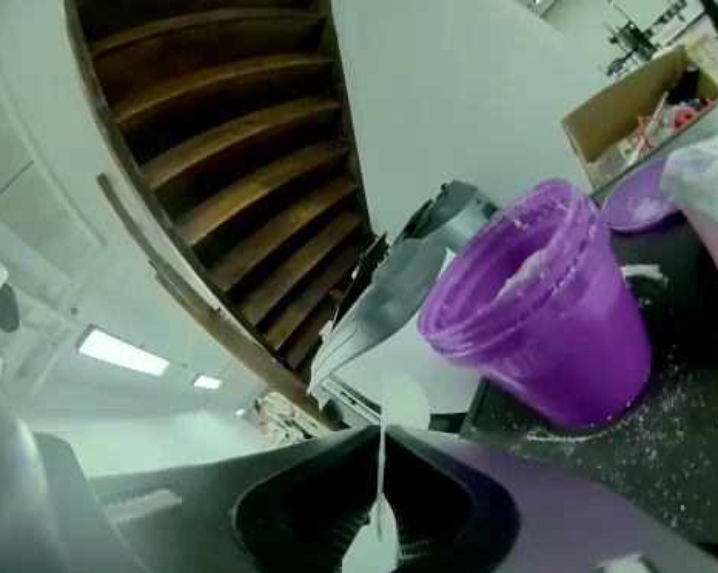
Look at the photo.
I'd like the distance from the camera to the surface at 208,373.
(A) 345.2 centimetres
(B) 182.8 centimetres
(A) 345.2 centimetres
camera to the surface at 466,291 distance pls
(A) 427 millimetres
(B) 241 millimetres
(B) 241 millimetres
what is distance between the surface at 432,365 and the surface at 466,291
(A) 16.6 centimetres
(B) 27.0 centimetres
(B) 27.0 centimetres
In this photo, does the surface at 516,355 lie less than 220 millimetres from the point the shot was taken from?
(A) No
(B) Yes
(B) Yes
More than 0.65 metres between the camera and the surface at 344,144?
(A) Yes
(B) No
(A) Yes
